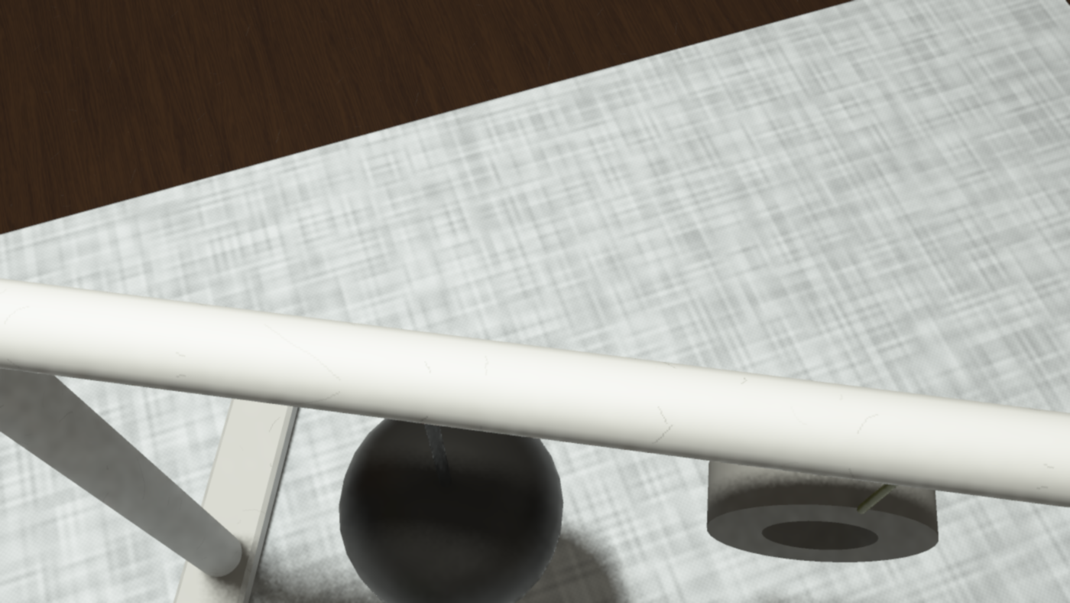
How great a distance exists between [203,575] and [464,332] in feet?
0.543

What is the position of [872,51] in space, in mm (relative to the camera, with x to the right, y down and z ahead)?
(200, -148, 584)

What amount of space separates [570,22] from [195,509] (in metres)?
1.380

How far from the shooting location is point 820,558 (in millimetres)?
304

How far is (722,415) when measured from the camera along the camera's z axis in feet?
0.652

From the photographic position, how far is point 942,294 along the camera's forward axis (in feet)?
1.682

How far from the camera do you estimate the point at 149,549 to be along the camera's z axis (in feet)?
1.475

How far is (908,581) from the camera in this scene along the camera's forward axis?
0.448 m

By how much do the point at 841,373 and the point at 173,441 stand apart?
1.077 ft

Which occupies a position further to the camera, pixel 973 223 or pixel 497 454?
pixel 973 223

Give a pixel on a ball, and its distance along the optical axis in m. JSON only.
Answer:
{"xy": [453, 524], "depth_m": 0.279}

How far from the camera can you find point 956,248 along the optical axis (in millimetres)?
525

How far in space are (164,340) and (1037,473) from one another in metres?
0.178

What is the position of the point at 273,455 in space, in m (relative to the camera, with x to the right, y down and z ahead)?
(-0.121, 0.071, 0.458)

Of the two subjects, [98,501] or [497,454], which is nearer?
[497,454]

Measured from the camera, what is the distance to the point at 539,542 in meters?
0.294

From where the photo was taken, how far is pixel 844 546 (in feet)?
0.957

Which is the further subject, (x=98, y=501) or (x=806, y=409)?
(x=98, y=501)
